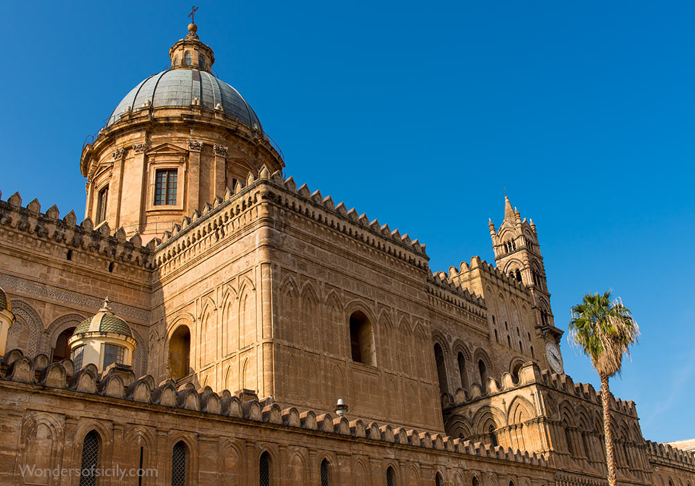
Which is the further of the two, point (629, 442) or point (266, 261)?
point (629, 442)

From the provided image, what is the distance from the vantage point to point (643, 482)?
28.2 meters

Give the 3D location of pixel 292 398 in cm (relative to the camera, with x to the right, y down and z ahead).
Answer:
(-149, 426, 1842)

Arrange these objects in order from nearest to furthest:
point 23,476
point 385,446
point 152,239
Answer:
point 23,476 → point 385,446 → point 152,239

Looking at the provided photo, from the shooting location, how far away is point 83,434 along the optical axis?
1202cm

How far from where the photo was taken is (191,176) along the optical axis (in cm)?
2902

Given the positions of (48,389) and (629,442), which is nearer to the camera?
(48,389)

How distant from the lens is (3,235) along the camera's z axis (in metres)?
20.4

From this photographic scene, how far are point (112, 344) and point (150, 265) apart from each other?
22.2ft

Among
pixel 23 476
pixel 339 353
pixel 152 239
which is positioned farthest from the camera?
pixel 152 239

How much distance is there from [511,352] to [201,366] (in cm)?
1853

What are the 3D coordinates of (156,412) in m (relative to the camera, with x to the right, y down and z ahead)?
(-3.72, 3.29, 13.12)

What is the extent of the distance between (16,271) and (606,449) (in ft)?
69.4

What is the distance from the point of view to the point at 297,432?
1542 centimetres

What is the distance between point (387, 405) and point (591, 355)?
26.4 feet

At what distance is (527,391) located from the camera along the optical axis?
23.8 metres

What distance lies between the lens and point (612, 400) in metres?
29.2

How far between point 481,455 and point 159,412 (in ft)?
35.2

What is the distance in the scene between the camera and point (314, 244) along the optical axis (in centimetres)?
2161

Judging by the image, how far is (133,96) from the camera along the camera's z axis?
106 feet

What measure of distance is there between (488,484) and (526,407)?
463 centimetres

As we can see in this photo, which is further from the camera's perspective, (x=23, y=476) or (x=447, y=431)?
(x=447, y=431)

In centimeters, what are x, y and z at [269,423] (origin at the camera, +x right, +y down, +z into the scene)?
(-173, 399, 1491)
